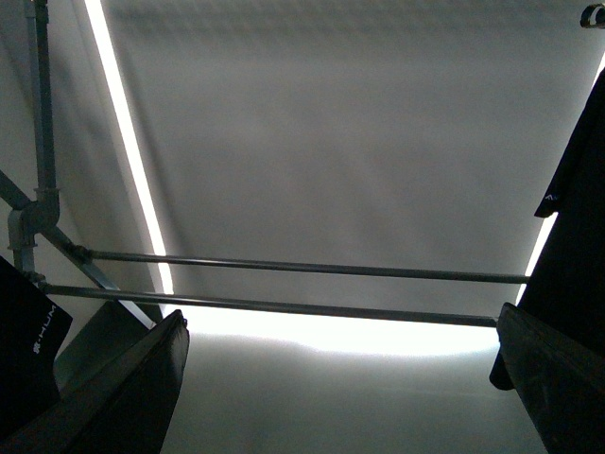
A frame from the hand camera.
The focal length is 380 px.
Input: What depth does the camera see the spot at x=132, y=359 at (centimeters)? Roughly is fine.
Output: 8
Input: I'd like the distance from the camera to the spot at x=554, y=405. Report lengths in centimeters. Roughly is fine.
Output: 8
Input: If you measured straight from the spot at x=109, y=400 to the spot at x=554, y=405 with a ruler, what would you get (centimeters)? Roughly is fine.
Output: 9
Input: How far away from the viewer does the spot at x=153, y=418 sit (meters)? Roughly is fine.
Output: 0.08
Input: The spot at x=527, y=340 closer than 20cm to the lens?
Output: yep
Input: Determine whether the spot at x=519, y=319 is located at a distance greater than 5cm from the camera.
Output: yep
